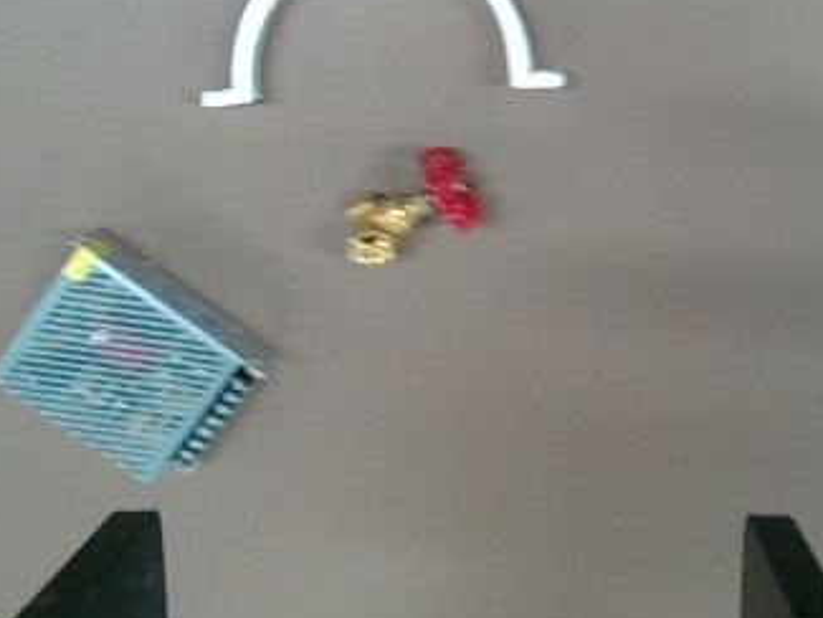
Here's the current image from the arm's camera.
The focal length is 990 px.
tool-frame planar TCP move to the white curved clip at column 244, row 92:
14.2cm left and 8.7cm up
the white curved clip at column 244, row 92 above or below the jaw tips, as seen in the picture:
above
